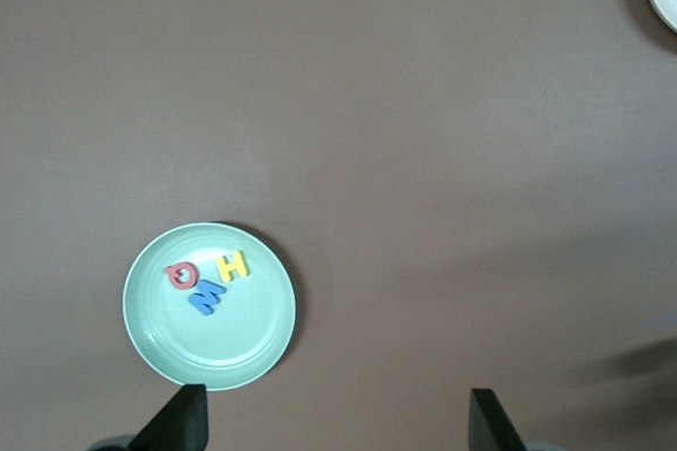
Which direction in the image, down or up, should the yellow H-shaped letter be moved toward the mint green plate at (223, 349)? Return JSON.
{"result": "down"}
Which horizontal direction in the frame should the gripper slide to line up with the yellow H-shaped letter? Return JSON.
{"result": "left"}
Do the jaws appear to the right of the mint green plate at (223, 349)? Return JSON.
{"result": true}
